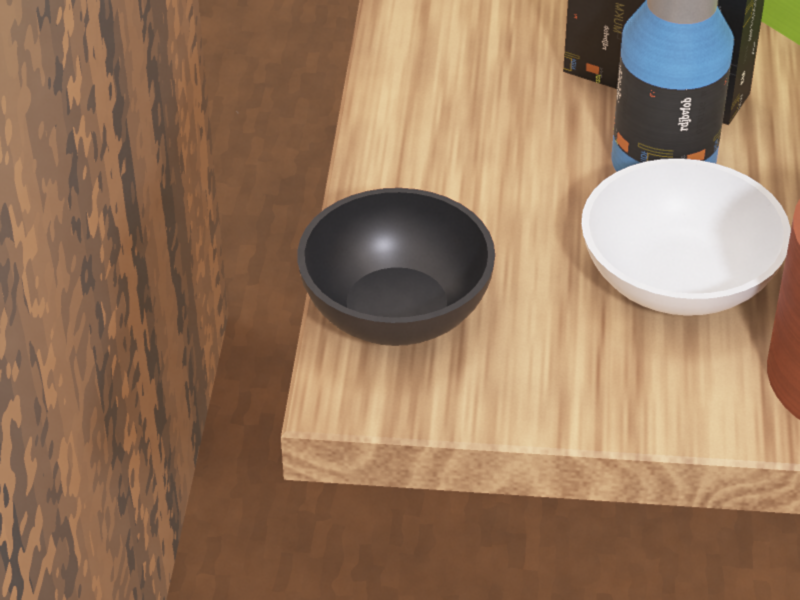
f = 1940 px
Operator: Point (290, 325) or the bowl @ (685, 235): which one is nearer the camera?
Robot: The bowl @ (685, 235) is closer.
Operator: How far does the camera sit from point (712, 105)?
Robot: That's 85.1cm.
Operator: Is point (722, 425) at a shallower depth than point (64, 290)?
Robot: Yes
